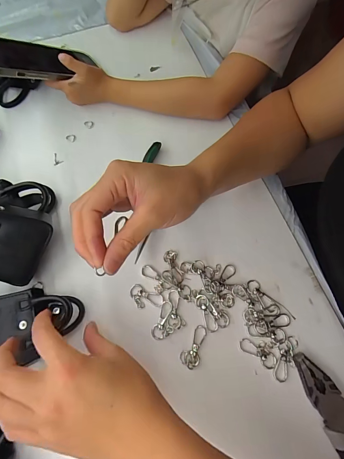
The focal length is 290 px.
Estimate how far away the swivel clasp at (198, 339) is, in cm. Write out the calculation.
Endpoints: (199, 325), (188, 369)
True size ≈ 4.8 cm
Size in pixels = √((199 - 188)² + (369 - 325)²) = 45 px
Distance from the camera = focal length · true size / size in pixels = 290 · 4.8 / 45 = 30.9 cm
